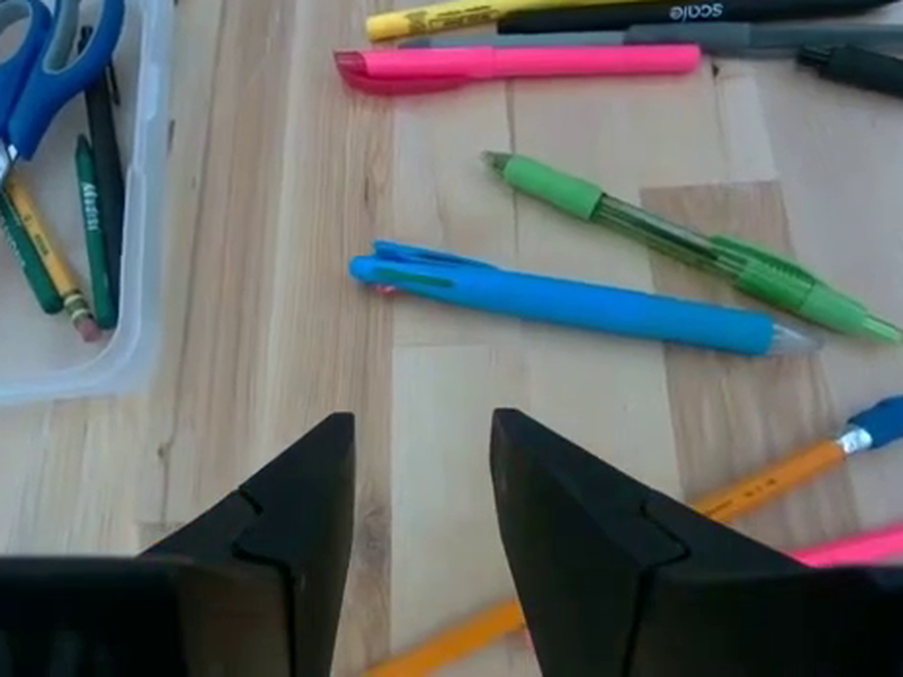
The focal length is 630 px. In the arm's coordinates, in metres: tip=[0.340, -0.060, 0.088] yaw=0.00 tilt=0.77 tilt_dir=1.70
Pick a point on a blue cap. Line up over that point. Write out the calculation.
Blue cap: at (896, 420)
Where the gripper would land: (441, 520)
Gap right in the image ≈ 0.132 m
Gap up in the image ≈ 0.024 m
Image right, in the arm's axes = (cos(yaw), sin(yaw)) = (cos(0.00), sin(0.00)) = (1.000, 0.000)
Image up, in the arm's axes = (-sin(yaw), cos(yaw)) = (0.000, 1.000)
Move = gap right × image right + gap up × image up = 0.132 × (1.000, 0.000) + 0.024 × (0.000, 1.000) = (0.132, 0.024) m
Target = tip + move = (0.340, -0.060) + (0.132, 0.024) = (0.472, -0.036) m
Length of the move = √(0.132² + 0.024²) = 0.134 m
Lined up to begin with (within 0.02 m)? 0.134 ≥ 0.02, so no
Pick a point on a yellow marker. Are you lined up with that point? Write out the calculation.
Yellow marker: at (523, 4)
Where the gripper would land: (441, 520)
Gap right in the image ≈ 0.043 m
Gap up in the image ≈ 0.197 m
Image right, in the arm's axes = (cos(yaw), sin(yaw)) = (cos(0.00), sin(0.00)) = (1.000, 0.000)
Image up, in the arm's axes = (-sin(yaw), cos(yaw)) = (0.000, 1.000)
Move = gap right × image right + gap up × image up = 0.043 × (1.000, 0.000) + 0.197 × (0.000, 1.000) = (0.043, 0.197) m
Target = tip + move = (0.340, -0.060) + (0.043, 0.197) = (0.383, 0.137) m
Length of the move = √(0.043² + 0.197²) = 0.202 m
Lined up (within 0.02 m)? 0.202 ≥ 0.02, so no
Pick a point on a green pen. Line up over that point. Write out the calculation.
Green pen: at (699, 252)
Where the gripper would land: (441, 520)
Gap right in the image ≈ 0.088 m
Gap up in the image ≈ 0.082 m
Image right, in the arm's axes = (cos(yaw), sin(yaw)) = (cos(0.00), sin(0.00)) = (1.000, 0.000)
Image up, in the arm's axes = (-sin(yaw), cos(yaw)) = (0.000, 1.000)
Move = gap right × image right + gap up × image up = 0.088 × (1.000, 0.000) + 0.082 × (0.000, 1.000) = (0.088, 0.082) m
Target = tip + move = (0.340, -0.060) + (0.088, 0.082) = (0.428, 0.022) m
Length of the move = √(0.088² + 0.082²) = 0.120 m
Lined up to begin with (within 0.02 m)? 0.120 ≥ 0.02, so no
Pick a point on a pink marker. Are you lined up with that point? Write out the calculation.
Pink marker: at (523, 63)
Where the gripper would land: (441, 520)
Gap right in the image ≈ 0.040 m
Gap up in the image ≈ 0.167 m
Image right, in the arm's axes = (cos(yaw), sin(yaw)) = (cos(0.00), sin(0.00)) = (1.000, 0.000)
Image up, in the arm's axes = (-sin(yaw), cos(yaw)) = (0.000, 1.000)
Move = gap right × image right + gap up × image up = 0.040 × (1.000, 0.000) + 0.167 × (0.000, 1.000) = (0.040, 0.167) m
Target = tip + move = (0.340, -0.060) + (0.040, 0.167) = (0.380, 0.107) m
Length of the move = √(0.040² + 0.167²) = 0.172 m
Lined up (within 0.02 m)? 0.172 ≥ 0.02, so no
